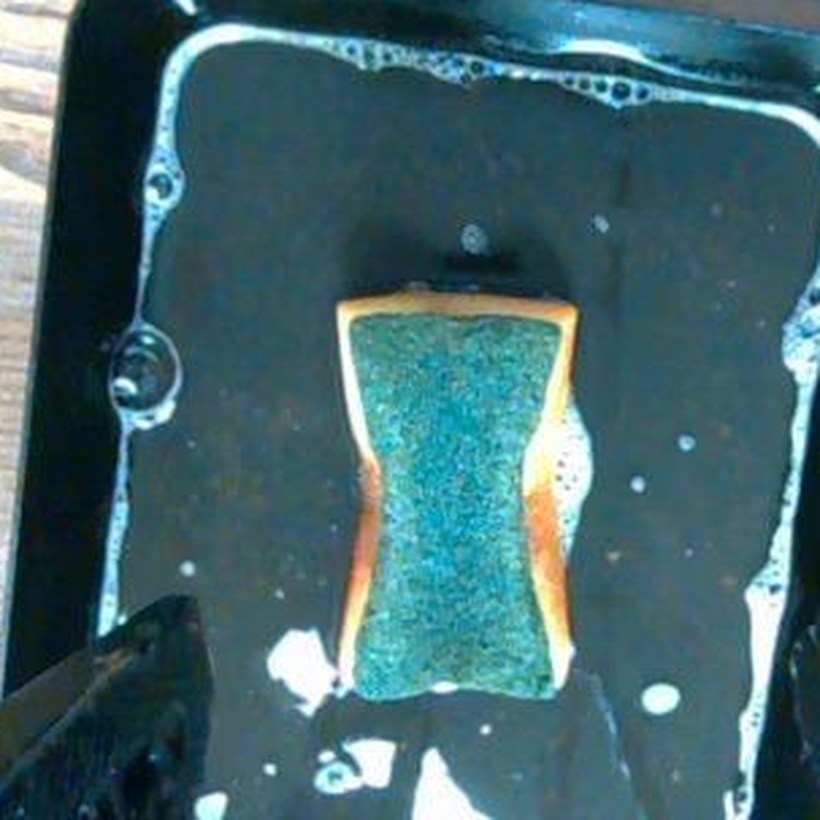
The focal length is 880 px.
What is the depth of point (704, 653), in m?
0.228
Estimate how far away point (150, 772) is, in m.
0.084
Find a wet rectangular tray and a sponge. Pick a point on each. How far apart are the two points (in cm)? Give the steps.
Wet rectangular tray: at (353, 131), depth ~ 21.4 cm
Sponge: at (456, 361), depth ~ 19.2 cm
Difference in the image plane ~ 6.1 cm
Depth difference = 21.4 - 19.2 = 2.2 cm
Straight-line distance = sqrt(difference in the image plane**2 + depth difference**2) = sqrt(6.1**2 + 2.2**2) = 6.5 cm
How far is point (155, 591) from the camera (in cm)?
21.8
